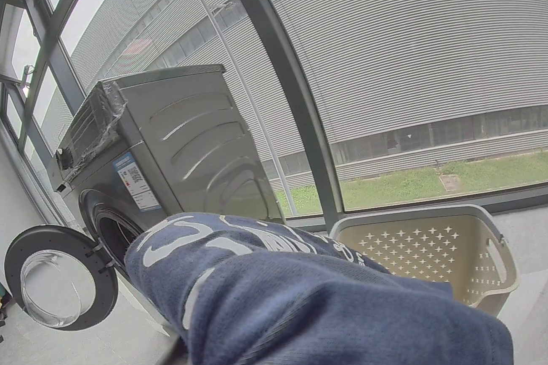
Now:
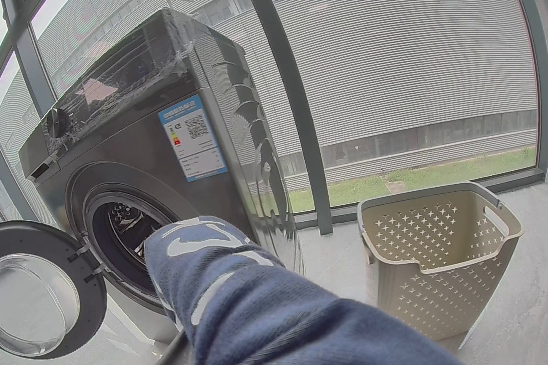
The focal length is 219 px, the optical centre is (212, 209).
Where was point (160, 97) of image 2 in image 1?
[112, 151]
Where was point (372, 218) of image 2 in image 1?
[354, 237]
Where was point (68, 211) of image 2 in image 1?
[84, 219]
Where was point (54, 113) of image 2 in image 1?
[58, 152]
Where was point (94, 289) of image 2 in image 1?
[106, 278]
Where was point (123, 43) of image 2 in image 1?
[83, 110]
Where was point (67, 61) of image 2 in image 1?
[95, 72]
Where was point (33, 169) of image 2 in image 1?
[56, 186]
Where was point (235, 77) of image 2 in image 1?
[192, 111]
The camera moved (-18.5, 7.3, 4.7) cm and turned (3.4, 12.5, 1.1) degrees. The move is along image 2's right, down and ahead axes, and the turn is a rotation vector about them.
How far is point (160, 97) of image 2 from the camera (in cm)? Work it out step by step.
In image 1: (112, 151)
Lens distortion: too large to triangulate
Depth by eye ≈ 26.8 cm
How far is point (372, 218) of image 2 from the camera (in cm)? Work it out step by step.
In image 1: (354, 237)
Lens distortion: too large to triangulate
Depth by eye ≈ 51.4 cm
